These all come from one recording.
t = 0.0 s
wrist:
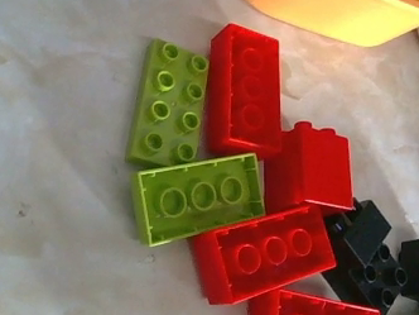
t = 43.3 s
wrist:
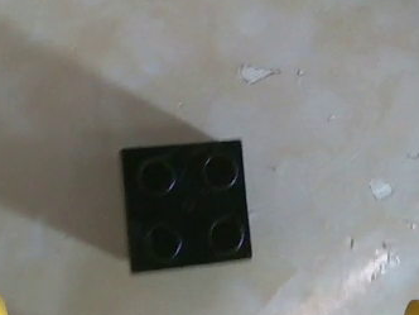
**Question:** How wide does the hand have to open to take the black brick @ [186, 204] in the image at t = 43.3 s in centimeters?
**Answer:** 3.1 centimetres

